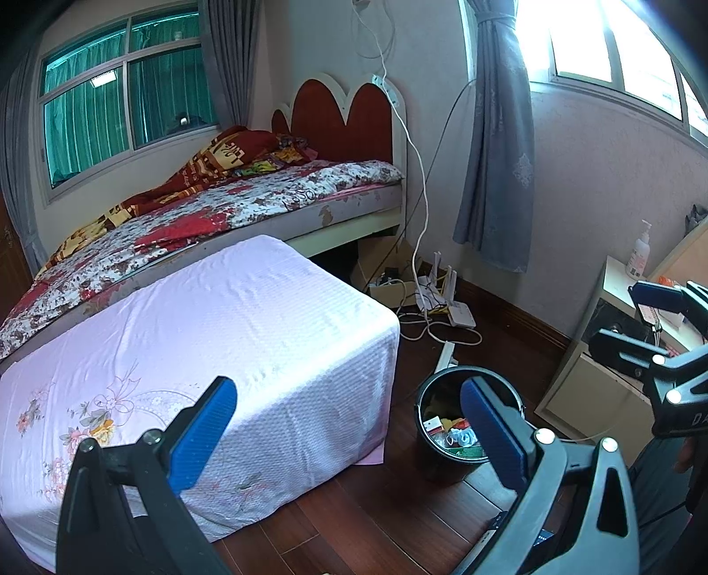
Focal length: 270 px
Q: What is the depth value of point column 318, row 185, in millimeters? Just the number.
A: 940
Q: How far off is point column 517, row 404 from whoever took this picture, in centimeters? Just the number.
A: 47.3
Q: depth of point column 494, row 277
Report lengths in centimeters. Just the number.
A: 101.9
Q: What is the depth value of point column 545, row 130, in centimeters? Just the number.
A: 57.6
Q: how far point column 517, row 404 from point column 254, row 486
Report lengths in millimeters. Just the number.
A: 555
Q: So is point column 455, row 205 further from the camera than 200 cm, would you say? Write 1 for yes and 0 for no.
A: 0
